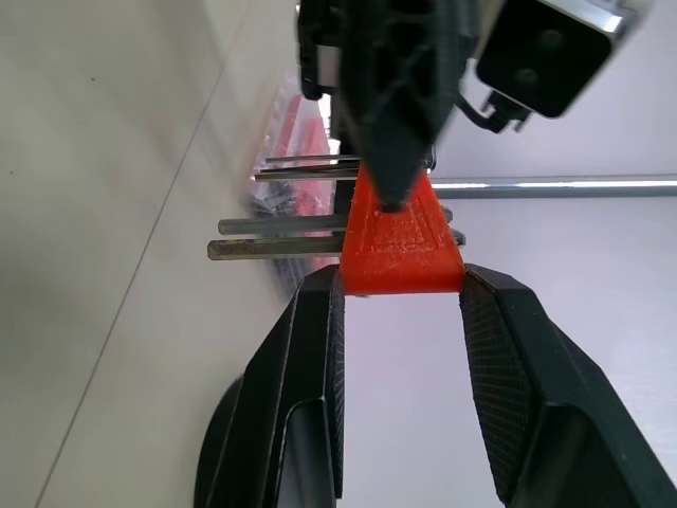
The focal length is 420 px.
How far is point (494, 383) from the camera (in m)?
0.07
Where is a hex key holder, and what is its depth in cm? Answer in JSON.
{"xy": [401, 247], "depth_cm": 9.9}
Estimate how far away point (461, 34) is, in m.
0.07
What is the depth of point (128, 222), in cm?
25.8
